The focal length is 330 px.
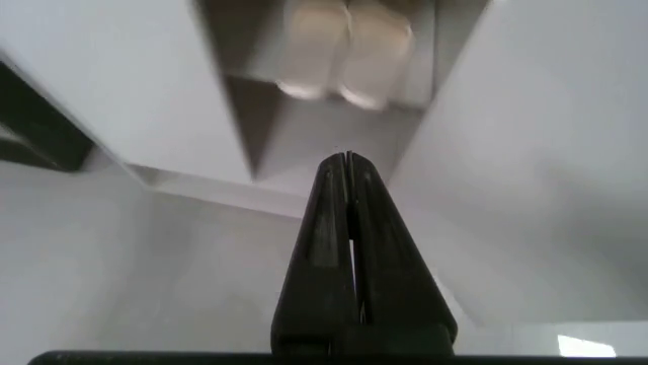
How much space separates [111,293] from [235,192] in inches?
14.30

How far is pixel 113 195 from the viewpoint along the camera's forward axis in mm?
870

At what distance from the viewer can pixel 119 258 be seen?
79.2cm

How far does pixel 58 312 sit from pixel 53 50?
652mm

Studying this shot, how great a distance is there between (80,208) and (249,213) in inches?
17.31

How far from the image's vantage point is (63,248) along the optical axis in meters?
0.802

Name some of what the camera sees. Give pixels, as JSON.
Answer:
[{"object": "white slippers", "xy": [344, 51]}]

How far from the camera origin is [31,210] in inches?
33.34

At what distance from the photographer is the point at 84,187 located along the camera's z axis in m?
0.866

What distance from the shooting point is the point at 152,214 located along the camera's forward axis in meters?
0.842

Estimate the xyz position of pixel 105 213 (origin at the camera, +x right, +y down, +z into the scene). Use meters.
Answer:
(-0.561, 0.080, 0.847)

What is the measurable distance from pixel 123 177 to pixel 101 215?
11.0cm

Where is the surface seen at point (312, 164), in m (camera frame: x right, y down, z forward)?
(-0.023, -0.037, 0.697)

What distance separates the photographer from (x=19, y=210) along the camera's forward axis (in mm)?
848

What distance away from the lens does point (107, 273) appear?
77.8 centimetres
